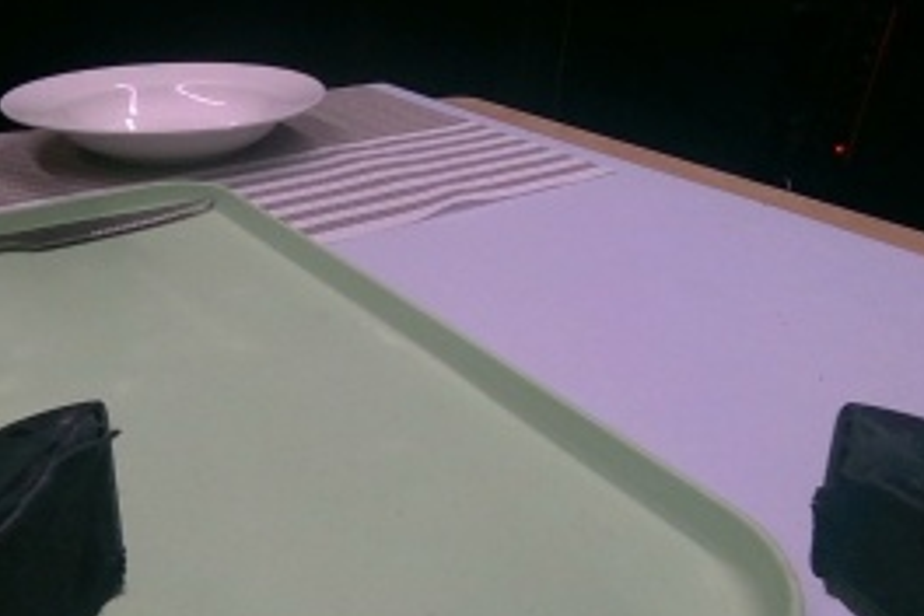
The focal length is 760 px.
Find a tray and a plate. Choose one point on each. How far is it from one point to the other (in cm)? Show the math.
Tray: at (446, 610), depth ~ 18.7 cm
Plate: at (145, 110), depth ~ 56.5 cm
Gap across the image ~ 32.6 cm
Depth gap = 56.5 - 18.7 = 37.8 cm
Straight-line distance = sqrt(gap across the image**2 + depth gap**2) = sqrt(32.6**2 + 37.8**2) = 49.9 cm
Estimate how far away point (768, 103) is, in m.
1.47
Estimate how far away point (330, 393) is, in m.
0.27
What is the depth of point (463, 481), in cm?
22.9
